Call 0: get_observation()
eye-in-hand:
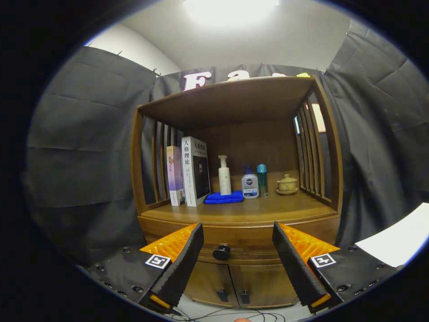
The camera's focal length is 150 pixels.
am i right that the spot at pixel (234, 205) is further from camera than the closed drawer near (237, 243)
yes
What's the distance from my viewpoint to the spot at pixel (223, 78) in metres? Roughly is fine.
1.31
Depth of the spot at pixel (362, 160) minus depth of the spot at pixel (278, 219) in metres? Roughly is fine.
0.30
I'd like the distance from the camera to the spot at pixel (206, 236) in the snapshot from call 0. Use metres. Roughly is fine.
0.30
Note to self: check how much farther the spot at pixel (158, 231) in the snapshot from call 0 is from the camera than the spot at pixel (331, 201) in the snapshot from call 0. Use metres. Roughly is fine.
0.10
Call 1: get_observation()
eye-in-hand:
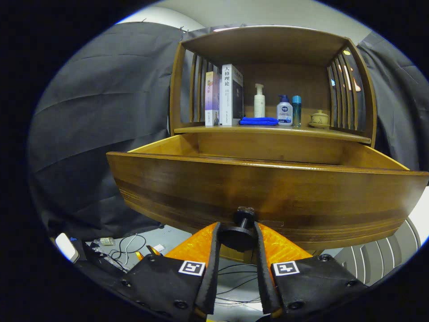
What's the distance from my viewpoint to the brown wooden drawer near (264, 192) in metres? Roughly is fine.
0.13
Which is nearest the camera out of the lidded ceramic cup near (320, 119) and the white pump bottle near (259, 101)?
lidded ceramic cup
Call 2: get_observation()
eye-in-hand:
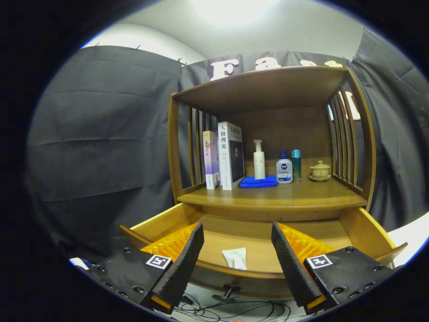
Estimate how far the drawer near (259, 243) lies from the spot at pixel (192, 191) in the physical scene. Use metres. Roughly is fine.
0.31
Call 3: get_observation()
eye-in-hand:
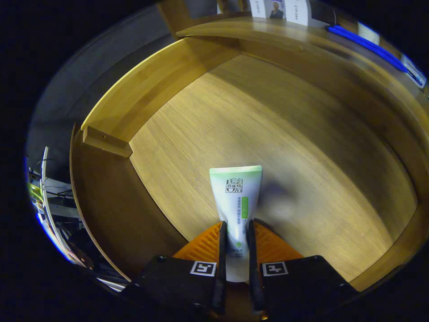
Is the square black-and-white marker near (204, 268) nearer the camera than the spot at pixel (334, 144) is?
yes
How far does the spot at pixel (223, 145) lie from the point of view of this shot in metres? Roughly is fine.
0.17
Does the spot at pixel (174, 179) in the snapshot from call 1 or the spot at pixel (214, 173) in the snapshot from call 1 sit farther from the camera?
spot at pixel (174, 179) in the snapshot from call 1
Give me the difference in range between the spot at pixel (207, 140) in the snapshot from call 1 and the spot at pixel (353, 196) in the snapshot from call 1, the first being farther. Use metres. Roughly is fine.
0.41
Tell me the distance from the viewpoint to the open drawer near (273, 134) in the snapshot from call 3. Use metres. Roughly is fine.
0.16
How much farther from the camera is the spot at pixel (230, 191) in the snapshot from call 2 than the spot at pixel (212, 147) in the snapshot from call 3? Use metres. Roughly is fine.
0.30
